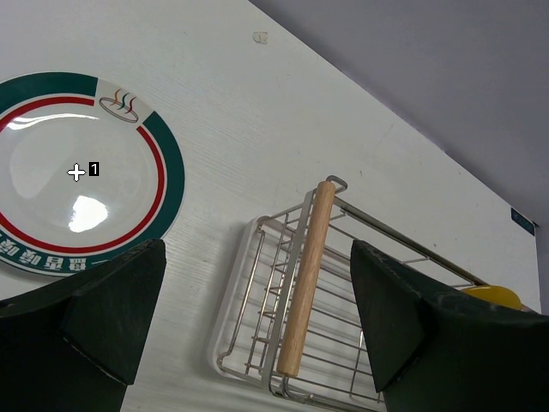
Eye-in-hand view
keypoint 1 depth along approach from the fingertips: 0.154 meters
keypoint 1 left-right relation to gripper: left
